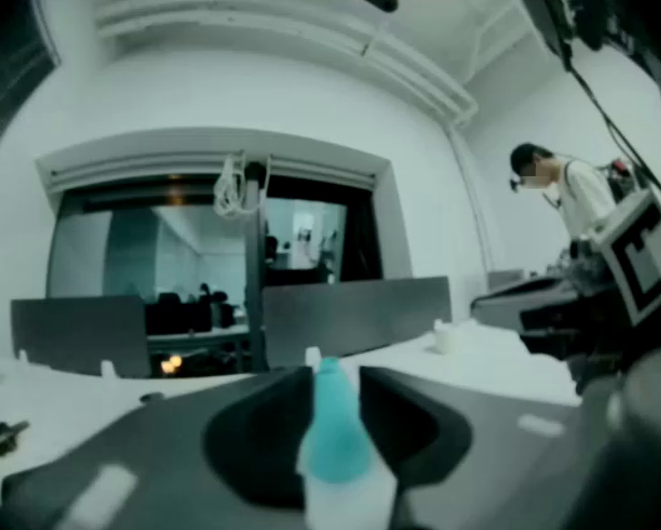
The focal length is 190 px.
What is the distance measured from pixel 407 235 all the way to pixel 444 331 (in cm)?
62.8

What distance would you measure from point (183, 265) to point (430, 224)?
163.2 centimetres

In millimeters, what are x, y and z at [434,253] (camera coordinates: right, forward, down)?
(630, 1058, -77)

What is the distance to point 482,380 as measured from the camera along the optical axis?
284mm

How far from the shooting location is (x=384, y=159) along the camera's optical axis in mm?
1065

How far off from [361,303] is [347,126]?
3.438 feet

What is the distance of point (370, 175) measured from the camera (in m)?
1.209

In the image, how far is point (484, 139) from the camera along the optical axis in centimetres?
143.4

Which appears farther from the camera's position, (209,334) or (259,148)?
(209,334)

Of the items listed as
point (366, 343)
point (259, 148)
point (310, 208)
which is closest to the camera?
point (366, 343)

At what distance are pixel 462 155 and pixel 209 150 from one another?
2147 millimetres

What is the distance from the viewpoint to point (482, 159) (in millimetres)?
1500

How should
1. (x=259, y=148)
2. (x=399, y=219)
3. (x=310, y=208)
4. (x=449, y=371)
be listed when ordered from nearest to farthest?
(x=449, y=371) < (x=259, y=148) < (x=399, y=219) < (x=310, y=208)

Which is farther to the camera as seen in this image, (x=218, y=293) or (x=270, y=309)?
(x=218, y=293)

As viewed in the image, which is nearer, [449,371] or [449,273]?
[449,371]

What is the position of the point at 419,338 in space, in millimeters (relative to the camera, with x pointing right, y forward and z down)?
(355, 678, 292)

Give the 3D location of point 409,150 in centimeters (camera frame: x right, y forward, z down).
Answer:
(57.5, 121.5, -85.1)

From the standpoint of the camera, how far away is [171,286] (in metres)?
1.028

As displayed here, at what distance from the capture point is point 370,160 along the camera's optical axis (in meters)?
1.071

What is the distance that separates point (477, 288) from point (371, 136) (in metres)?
1.356

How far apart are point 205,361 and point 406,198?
173.9cm

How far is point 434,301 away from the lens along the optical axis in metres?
0.736

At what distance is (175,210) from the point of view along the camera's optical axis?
1040mm
